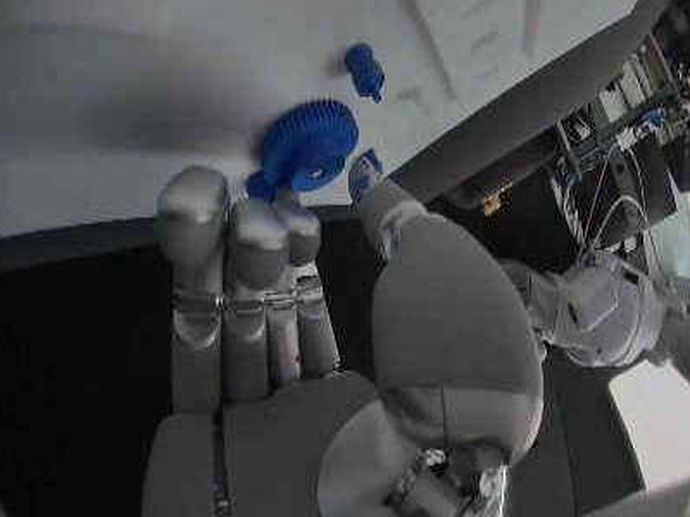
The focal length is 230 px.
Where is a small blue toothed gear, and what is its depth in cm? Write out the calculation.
Pixel: (306, 143)
Edge pixels: (258, 156), (357, 136)
Span in the image = √((357 − 258)² + (156 − 136)²) = 101 px
Real span ≈ 5.7 cm
Depth = focal length × real span ÷ span in the image = 230 × 5.7 ÷ 101 = 13.0 cm
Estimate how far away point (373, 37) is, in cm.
8.6
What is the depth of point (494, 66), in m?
0.123
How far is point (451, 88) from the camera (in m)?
0.143
